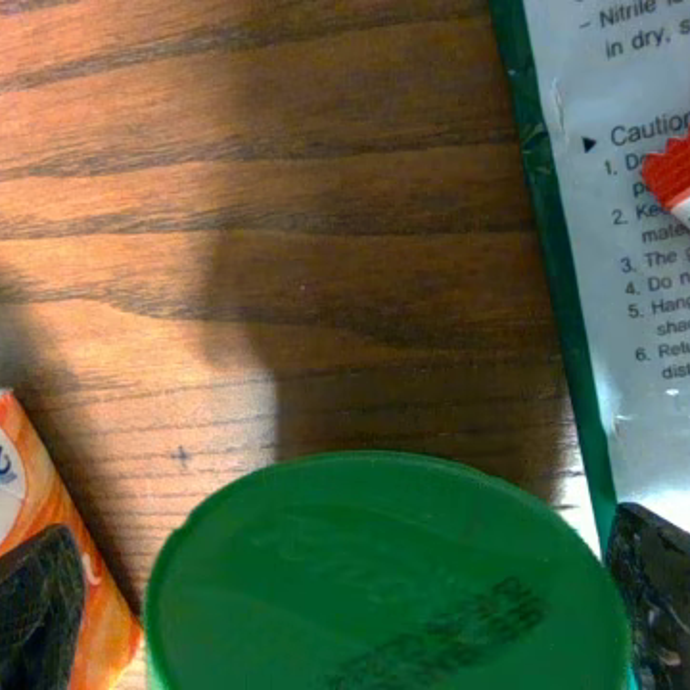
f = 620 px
1. Give me the fingertip distance to the green-lidded jar @ <384, 575>.
Approx. 19 mm
